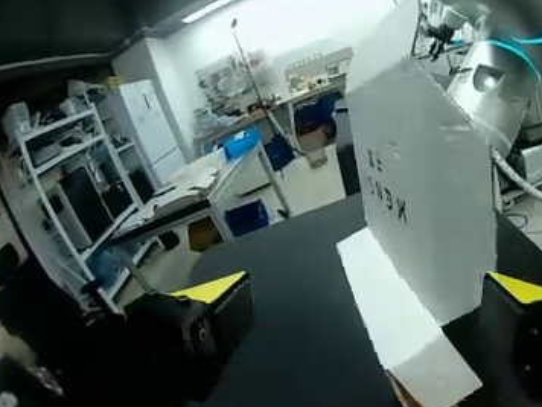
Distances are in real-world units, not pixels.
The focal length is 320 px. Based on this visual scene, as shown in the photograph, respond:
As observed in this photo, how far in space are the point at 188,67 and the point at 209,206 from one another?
12.761ft

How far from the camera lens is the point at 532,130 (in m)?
1.298

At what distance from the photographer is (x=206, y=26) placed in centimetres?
429.3

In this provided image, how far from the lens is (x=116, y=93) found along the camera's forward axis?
3.318 meters

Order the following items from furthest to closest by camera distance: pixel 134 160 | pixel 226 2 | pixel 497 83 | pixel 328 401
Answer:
pixel 226 2, pixel 134 160, pixel 328 401, pixel 497 83

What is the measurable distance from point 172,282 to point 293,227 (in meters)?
2.148

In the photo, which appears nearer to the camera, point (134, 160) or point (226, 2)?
point (134, 160)

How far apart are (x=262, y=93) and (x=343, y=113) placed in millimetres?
3072

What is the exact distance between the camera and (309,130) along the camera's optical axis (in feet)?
13.550

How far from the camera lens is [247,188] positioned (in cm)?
383.0

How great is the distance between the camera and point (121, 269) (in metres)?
2.837

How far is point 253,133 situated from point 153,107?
2468mm

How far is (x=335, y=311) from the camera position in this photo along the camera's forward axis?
1.490 feet

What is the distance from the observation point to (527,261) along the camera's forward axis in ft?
1.054

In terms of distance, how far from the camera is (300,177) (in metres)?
3.523

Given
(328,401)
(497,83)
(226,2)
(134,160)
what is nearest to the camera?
(497,83)

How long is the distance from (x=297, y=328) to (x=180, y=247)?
2.947 meters

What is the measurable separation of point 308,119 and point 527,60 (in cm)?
399.3

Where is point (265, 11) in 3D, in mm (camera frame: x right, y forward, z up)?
(-237, 4065, 2723)

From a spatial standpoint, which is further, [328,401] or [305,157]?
[305,157]

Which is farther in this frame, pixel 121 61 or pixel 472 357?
pixel 121 61

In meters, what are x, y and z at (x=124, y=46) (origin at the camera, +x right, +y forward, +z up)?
(-2.286, 3.899, 2.086)

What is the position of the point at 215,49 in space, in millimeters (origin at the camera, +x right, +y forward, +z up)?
(-956, 4402, 2232)
